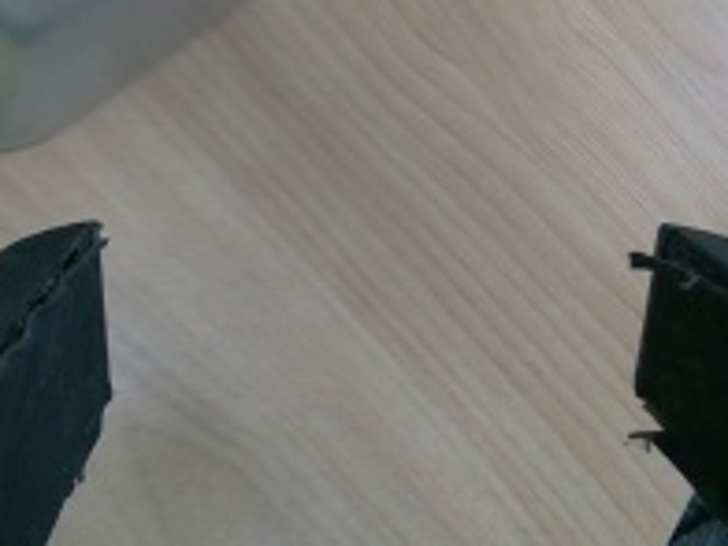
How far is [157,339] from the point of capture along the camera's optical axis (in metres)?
0.164

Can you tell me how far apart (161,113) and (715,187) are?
179 mm

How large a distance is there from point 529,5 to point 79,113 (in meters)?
0.143

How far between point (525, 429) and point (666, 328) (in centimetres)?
11.0

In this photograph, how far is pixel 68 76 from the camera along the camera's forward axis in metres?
0.159

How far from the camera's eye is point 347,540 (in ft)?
0.574

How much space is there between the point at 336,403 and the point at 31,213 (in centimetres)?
7.7

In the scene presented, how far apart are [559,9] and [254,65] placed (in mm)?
108

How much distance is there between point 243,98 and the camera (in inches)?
7.39

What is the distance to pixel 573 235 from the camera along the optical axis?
229 mm

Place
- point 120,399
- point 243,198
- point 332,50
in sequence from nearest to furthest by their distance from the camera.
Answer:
point 120,399, point 243,198, point 332,50

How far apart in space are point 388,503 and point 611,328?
85 millimetres

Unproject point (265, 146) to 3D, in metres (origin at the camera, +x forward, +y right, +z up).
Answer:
(0.188, -0.023, 0.030)

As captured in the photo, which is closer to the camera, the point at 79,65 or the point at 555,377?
the point at 79,65

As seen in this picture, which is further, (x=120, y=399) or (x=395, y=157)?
(x=395, y=157)

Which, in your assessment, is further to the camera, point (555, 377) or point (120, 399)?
point (555, 377)

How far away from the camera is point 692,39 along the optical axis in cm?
27.7

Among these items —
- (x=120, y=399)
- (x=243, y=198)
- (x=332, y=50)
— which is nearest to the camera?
(x=120, y=399)

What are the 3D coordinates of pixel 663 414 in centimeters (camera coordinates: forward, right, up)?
(10.1, 3.6, -1.7)

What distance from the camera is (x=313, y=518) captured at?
17.2 cm

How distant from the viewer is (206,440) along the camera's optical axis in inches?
6.48

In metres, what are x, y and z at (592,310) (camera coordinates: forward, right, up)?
(0.225, 0.061, -0.010)

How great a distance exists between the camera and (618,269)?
0.234m
